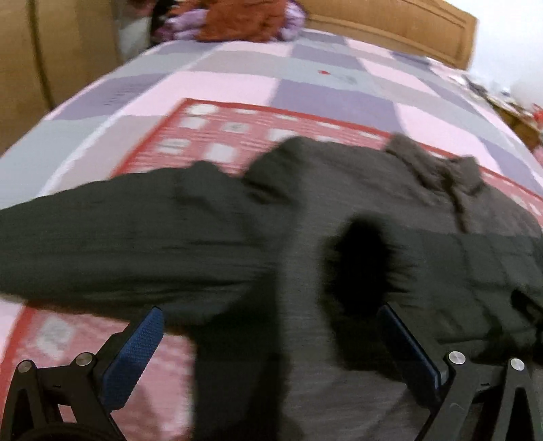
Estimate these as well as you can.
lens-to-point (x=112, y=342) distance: 6 centimeters.
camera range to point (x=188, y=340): 15 centimeters.
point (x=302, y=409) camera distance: 11 centimeters.
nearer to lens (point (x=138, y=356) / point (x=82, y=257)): Point (x=138, y=356).
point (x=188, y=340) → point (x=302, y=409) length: 10 centimeters.
